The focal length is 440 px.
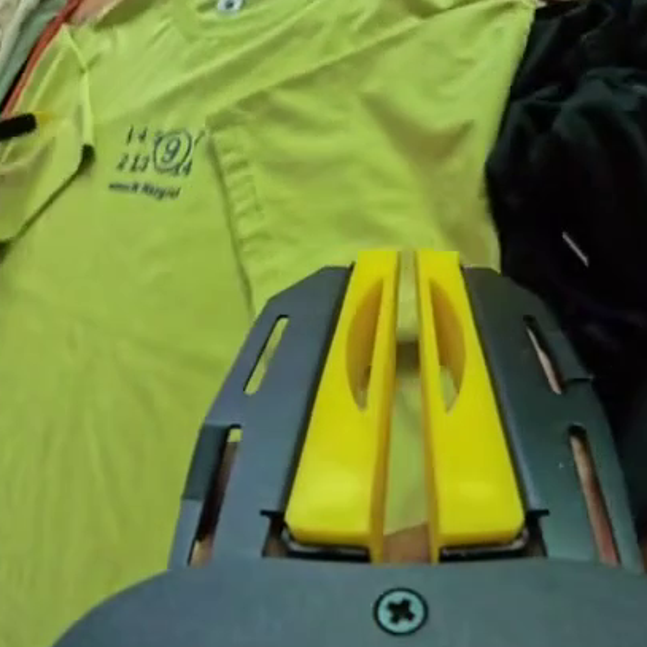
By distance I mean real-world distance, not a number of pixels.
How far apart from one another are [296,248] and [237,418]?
19.1 centimetres

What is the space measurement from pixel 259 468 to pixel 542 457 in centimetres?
4.6

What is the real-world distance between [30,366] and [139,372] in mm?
129

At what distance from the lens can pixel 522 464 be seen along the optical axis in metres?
0.06

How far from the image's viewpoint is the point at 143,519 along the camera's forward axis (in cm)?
26.6

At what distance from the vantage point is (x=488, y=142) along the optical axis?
21.3cm

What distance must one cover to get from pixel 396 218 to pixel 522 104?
0.10 metres

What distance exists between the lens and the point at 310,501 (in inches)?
2.62

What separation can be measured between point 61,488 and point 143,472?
88 millimetres

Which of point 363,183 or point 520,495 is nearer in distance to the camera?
point 520,495

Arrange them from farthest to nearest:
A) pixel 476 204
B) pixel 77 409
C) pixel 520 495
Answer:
pixel 77 409, pixel 476 204, pixel 520 495

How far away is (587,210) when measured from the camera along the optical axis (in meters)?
0.17

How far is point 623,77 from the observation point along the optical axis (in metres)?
0.15

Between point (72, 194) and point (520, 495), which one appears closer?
point (520, 495)

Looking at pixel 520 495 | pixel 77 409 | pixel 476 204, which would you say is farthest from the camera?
pixel 77 409

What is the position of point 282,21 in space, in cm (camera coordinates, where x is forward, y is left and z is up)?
(31.2, 4.4, 24.3)

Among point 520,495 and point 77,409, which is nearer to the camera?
point 520,495

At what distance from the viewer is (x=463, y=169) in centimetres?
22.2

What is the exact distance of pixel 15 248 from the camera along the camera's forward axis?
0.38 metres

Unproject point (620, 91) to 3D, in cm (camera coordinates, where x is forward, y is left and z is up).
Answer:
(14.9, -13.0, 10.3)

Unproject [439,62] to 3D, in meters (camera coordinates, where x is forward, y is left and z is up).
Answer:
(0.245, -0.069, 0.167)

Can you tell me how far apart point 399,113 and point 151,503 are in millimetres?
289

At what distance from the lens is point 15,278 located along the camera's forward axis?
36.6cm
